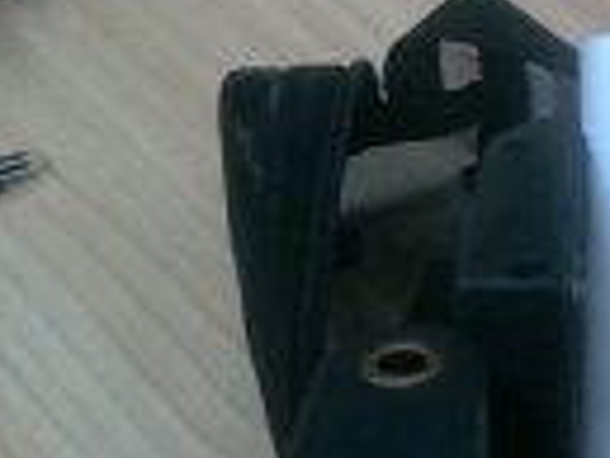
How far into the scene is the surface at x=513, y=82, counting from the camera in inches? Leave out the unit.
8.9
How far into the scene is the surface at x=593, y=139, counting from the camera in inches? Leave out the unit.
3.8
How far into the scene is the surface at x=68, y=158, counting from the camera in inches? Leave out the unit.
11.2
How far into the scene is the surface at x=139, y=30, counting from the camera in inches? Leave out the unit.
12.2
How far into the scene is the surface at x=569, y=200, counting from the camera in inches? Leave out the unit.
3.3
How far into the scene is the surface at x=536, y=148, counting from the camera in inches? Leave out the unit.
3.7
What's the camera's distance to the surface at x=574, y=436 in inches? Leave out the unit.
3.1
